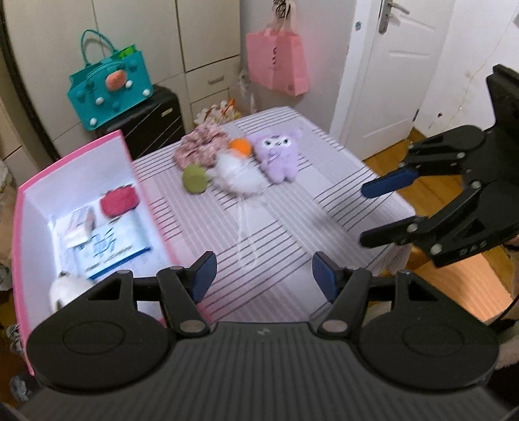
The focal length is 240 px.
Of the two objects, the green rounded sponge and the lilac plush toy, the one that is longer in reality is the lilac plush toy.
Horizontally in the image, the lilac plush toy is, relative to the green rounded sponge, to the right.
